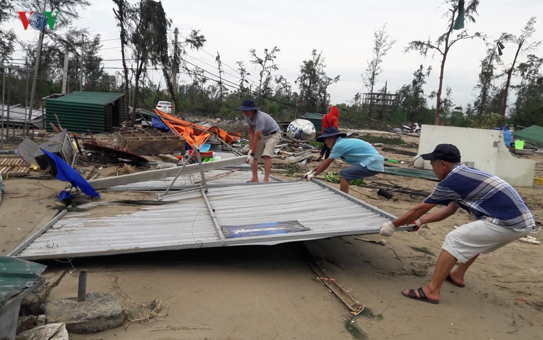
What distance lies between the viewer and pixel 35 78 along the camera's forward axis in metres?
10.0

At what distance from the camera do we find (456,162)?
3.26 m

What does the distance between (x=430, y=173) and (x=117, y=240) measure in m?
9.77

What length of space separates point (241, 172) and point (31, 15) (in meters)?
9.04

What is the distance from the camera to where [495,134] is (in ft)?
33.8

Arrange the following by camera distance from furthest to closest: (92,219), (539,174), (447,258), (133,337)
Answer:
(539,174)
(92,219)
(447,258)
(133,337)

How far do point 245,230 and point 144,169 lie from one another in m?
6.02

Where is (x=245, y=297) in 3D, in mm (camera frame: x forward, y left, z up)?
(3133, 214, -1043)

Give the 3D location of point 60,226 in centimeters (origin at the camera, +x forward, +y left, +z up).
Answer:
(418, 230, -61)

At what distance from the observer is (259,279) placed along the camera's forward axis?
3498mm

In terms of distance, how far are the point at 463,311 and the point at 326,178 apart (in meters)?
6.88

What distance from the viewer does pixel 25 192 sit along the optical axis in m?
6.27

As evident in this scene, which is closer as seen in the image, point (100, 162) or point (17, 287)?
point (17, 287)

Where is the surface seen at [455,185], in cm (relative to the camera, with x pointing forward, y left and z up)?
(313, -150, -12)

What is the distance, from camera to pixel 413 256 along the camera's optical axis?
178 inches

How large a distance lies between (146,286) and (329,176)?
7.47 meters

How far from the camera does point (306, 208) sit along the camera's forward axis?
15.3ft

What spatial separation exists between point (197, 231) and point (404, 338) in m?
2.14

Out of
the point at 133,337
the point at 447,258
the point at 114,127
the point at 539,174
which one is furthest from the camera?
the point at 114,127

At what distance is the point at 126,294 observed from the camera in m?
3.02

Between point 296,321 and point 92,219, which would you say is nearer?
point 296,321

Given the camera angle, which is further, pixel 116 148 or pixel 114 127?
pixel 114 127

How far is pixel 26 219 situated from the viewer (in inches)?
193
